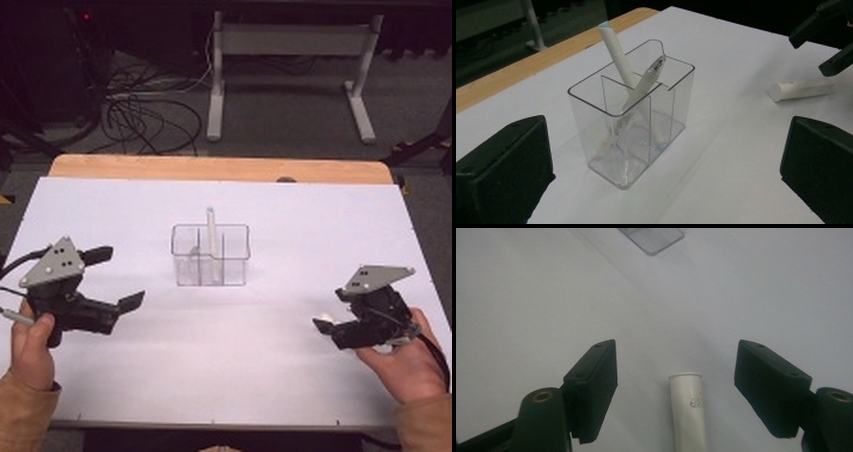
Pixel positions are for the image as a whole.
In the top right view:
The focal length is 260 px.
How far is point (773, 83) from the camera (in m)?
0.406
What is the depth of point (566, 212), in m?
0.252
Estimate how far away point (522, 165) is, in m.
0.077
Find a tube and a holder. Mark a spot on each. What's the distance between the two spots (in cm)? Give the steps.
Tube: pixel (802, 89), depth ≈ 36.5 cm
Holder: pixel (633, 115), depth ≈ 21.5 cm
Difference across the image ≈ 23.7 cm
Depth difference = 36.5 - 21.5 = 15.0 cm
Total distance = √(difference across the image² + depth difference²) = √(23.7² + 15.0²) = 28.0 cm
